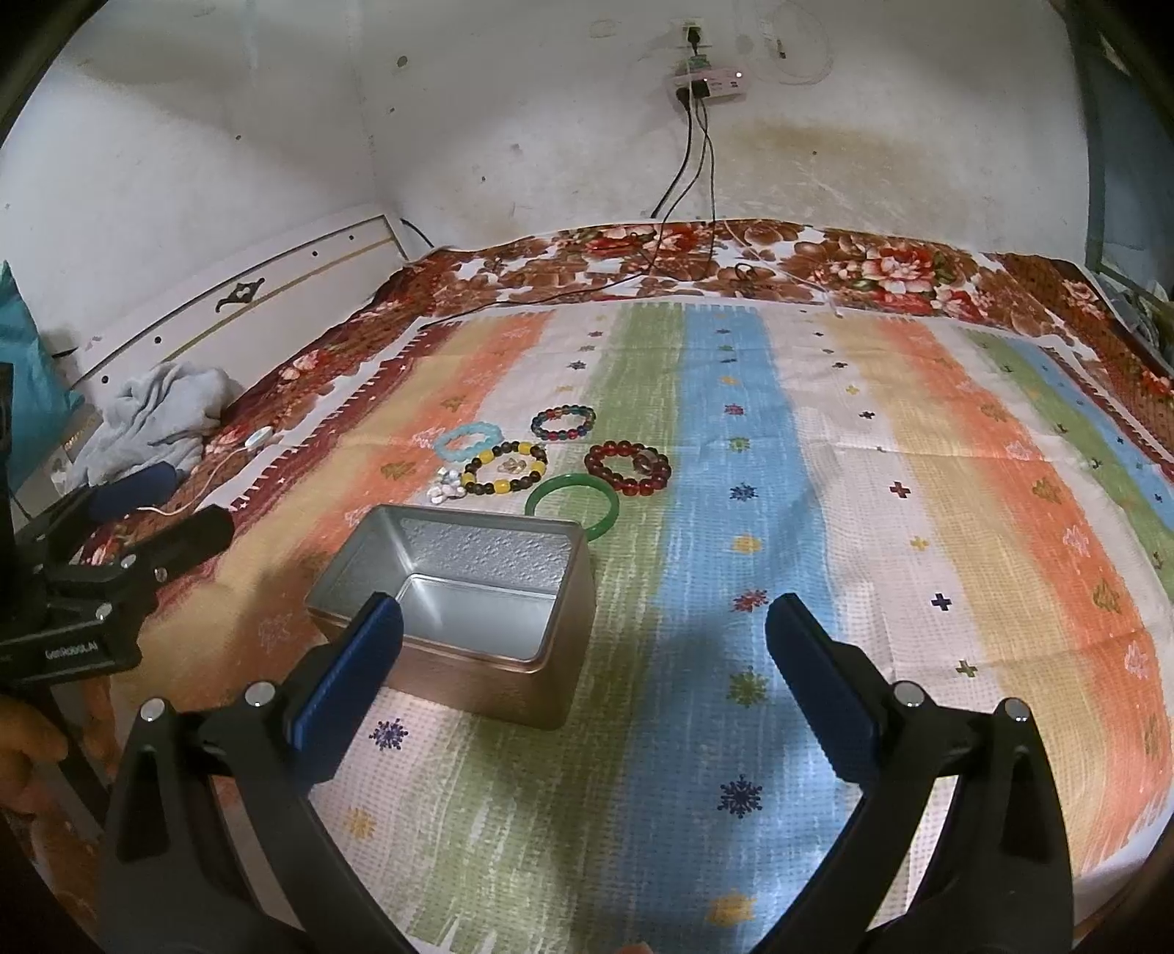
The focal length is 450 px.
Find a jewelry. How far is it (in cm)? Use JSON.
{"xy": [491, 432], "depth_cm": 46.3}
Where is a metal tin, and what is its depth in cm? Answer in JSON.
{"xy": [495, 594], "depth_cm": 28.9}
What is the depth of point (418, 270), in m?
1.065
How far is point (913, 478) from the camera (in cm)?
31.7
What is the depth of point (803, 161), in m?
0.794
